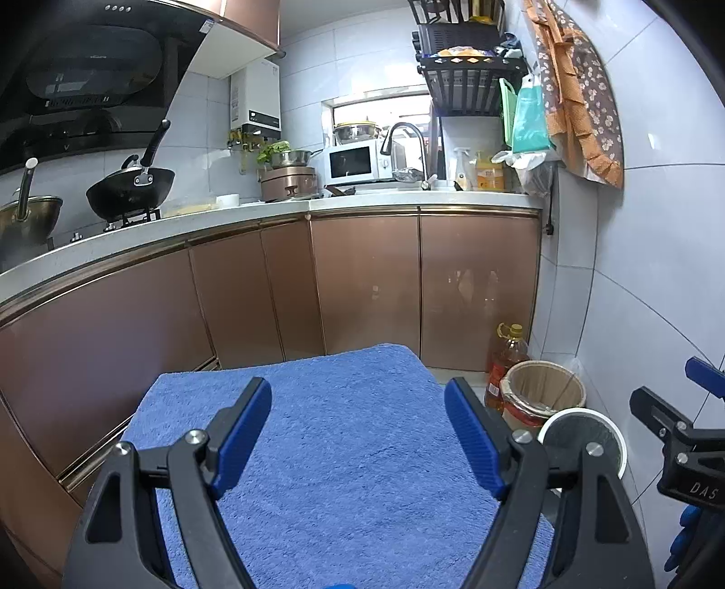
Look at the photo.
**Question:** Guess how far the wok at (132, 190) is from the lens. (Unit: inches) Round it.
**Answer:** 21 inches

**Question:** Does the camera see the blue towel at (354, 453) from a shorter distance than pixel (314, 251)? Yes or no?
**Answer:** yes

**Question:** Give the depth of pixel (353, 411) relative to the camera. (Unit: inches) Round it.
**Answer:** 16 inches

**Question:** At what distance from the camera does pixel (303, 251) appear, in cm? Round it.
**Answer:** 108 centimetres

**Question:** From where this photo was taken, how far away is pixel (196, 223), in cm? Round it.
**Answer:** 58 centimetres

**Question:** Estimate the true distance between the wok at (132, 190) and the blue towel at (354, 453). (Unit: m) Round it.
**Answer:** 0.83 metres

